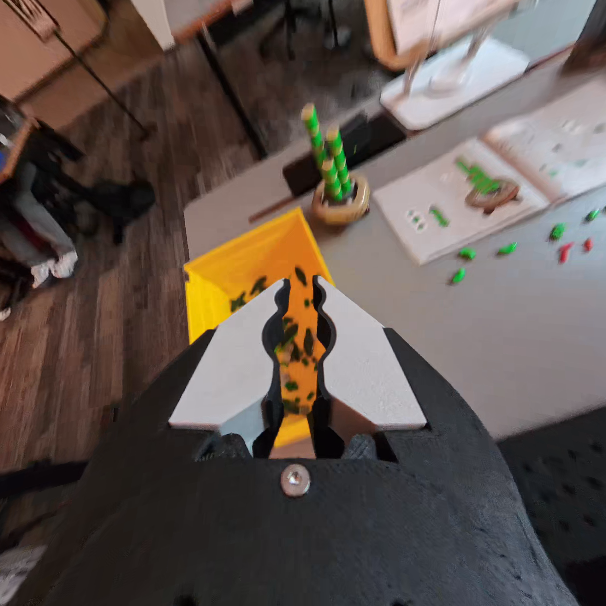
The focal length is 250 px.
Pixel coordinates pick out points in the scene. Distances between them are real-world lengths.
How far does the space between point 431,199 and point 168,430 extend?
0.488m

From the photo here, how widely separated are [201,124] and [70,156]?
3.726 feet

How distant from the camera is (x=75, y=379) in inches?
62.52

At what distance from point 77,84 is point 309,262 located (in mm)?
6031

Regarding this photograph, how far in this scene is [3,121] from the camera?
4.922 feet

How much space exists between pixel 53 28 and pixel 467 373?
3304mm

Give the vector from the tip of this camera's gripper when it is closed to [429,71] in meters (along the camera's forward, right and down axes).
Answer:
(0.386, 0.269, -0.477)

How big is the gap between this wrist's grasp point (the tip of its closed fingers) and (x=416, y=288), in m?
0.285

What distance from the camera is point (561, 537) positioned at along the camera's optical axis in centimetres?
23.2

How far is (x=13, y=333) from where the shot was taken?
2013 mm

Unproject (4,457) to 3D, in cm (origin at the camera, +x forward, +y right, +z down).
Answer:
(153.0, -179.8, 92.8)

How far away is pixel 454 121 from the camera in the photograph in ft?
1.552

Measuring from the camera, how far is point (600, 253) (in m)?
0.320

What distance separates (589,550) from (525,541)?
329 mm

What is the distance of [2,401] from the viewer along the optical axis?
68.37 inches

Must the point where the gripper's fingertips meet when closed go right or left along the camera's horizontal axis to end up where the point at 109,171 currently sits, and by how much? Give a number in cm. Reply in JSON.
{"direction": "left", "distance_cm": 194.6}

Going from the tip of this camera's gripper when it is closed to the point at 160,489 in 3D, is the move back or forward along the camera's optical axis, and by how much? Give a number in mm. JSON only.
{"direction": "back", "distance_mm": 104}

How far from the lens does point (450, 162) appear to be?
17.22 inches

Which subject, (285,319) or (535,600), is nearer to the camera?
(535,600)

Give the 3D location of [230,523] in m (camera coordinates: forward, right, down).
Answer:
(0.045, -0.013, 0.039)

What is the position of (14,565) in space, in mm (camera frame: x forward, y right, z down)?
(823, -933, 848)

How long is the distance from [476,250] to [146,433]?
440mm

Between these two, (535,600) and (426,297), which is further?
(426,297)

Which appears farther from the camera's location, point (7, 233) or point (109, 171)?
point (109, 171)

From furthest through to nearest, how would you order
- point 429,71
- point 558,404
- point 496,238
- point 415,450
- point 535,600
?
point 429,71 > point 496,238 > point 558,404 > point 415,450 > point 535,600

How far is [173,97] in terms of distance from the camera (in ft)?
8.880

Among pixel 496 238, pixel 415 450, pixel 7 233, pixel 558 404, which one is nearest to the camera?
pixel 415 450
